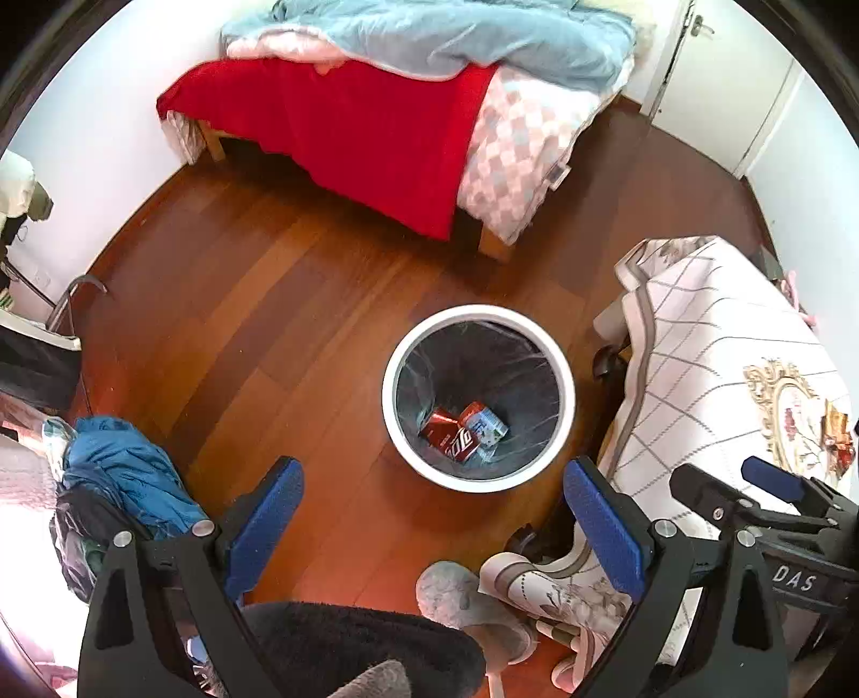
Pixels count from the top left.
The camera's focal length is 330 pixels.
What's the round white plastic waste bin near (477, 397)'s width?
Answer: 0.250 meters
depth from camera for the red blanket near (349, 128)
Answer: 0.594 meters
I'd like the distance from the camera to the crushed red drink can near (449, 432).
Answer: 0.608 meters
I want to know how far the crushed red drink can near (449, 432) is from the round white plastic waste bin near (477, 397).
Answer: 0.085 meters
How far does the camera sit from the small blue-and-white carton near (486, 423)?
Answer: 0.611 meters
